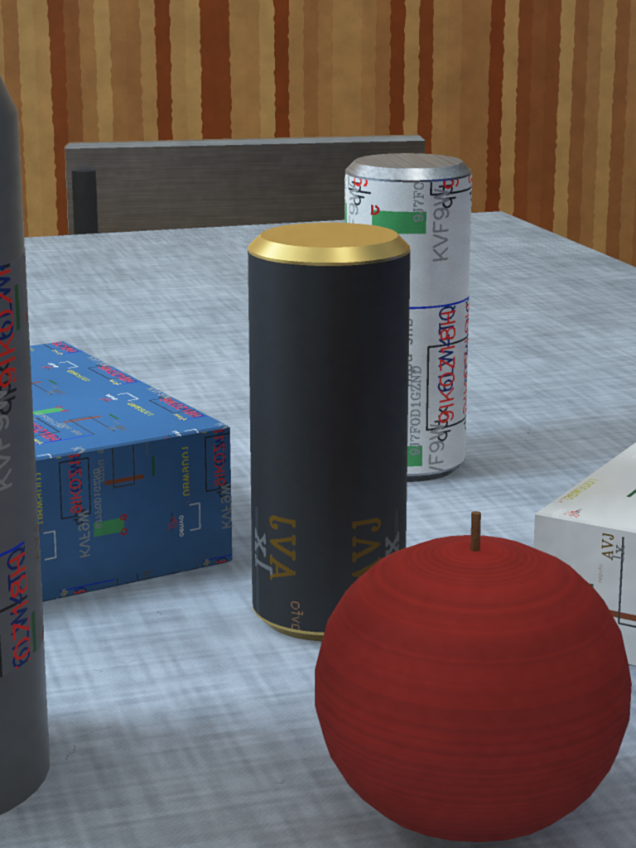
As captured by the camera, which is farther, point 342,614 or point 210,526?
point 210,526

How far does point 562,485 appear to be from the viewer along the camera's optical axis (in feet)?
2.448

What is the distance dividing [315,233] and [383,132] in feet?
10.742

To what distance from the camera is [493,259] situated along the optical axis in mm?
1214

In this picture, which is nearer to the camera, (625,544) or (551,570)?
(551,570)

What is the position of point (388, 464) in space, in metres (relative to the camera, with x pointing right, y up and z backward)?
(0.023, -0.013, -0.576)

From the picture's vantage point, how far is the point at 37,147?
3684mm

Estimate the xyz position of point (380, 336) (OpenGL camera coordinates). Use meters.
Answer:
(0.020, 0.028, -0.561)

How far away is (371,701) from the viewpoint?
43.5 centimetres

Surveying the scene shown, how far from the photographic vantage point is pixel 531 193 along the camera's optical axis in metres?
3.888

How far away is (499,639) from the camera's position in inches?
16.90

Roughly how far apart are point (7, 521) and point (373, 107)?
11.141 ft

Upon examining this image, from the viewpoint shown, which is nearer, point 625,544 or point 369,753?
point 369,753

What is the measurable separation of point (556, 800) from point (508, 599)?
0.052m

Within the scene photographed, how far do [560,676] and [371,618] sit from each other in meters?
0.049

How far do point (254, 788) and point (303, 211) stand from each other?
5.297 ft

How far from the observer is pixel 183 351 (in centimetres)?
96.8

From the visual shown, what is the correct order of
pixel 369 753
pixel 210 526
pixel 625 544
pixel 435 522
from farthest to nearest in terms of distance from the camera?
pixel 435 522, pixel 210 526, pixel 625 544, pixel 369 753

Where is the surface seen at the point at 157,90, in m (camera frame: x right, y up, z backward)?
(-0.337, 0.701, -3.692)

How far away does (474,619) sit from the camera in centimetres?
43.2

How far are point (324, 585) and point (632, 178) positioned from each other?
3462mm

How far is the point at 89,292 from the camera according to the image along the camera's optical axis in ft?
3.652

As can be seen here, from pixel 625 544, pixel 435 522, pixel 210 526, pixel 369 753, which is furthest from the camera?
pixel 435 522
